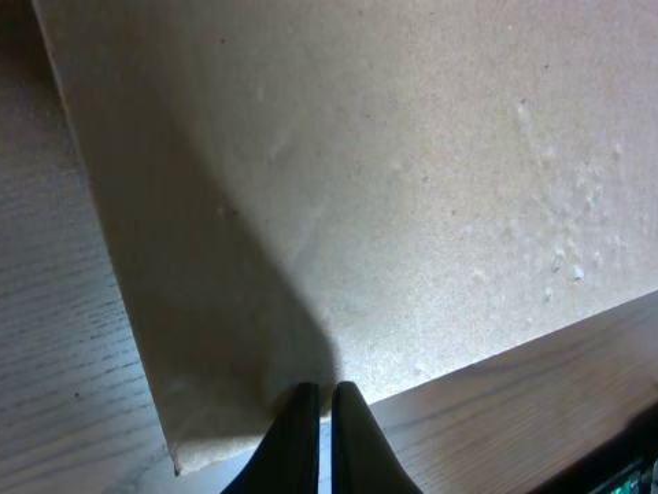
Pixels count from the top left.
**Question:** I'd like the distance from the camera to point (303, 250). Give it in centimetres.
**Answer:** Estimated at 8.7 centimetres.

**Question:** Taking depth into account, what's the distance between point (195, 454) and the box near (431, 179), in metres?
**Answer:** Around 0.075 metres.

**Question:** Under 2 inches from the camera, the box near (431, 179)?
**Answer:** no

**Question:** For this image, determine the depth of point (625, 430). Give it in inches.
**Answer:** 15.1 inches or so.

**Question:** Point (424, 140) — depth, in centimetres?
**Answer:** Roughly 9.3 centimetres.

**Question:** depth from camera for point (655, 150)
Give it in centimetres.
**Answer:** Estimated at 12.3 centimetres.

